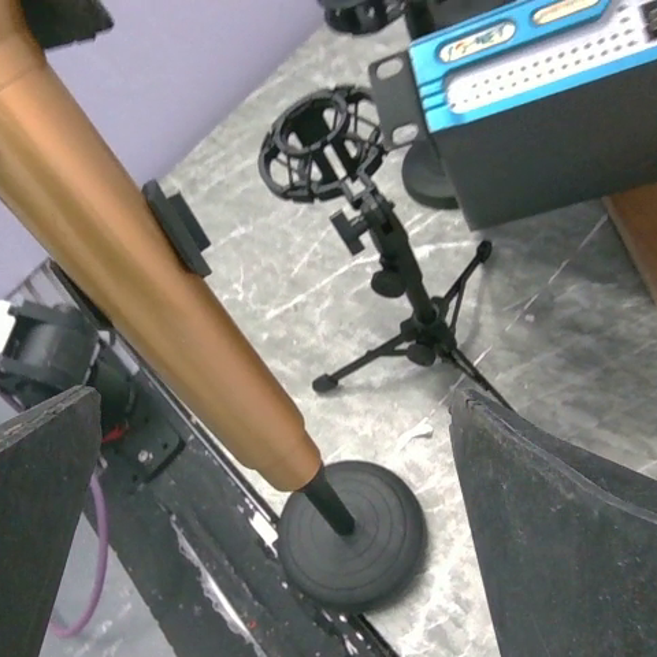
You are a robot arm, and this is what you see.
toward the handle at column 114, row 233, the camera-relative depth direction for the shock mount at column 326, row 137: closer
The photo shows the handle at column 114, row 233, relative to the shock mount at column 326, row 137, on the left.
